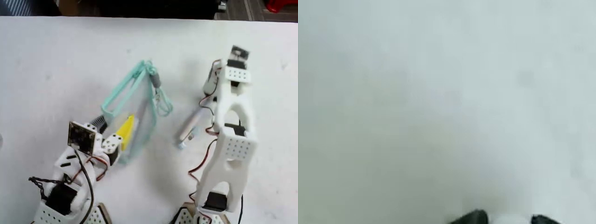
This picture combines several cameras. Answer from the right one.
Tell me the distance from the camera to the spot at pixel (418, 2).
Somewhere near 15.0 cm.
Give me the depth of the spot at pixel (536, 76).
Looks like 14.6 cm.
Please give distance of the spot at pixel (307, 181) from the spot at pixel (536, 76).
They're about 8.2 cm apart.
What depth does the camera see the spot at pixel (421, 160) at?
16.0 cm or so.
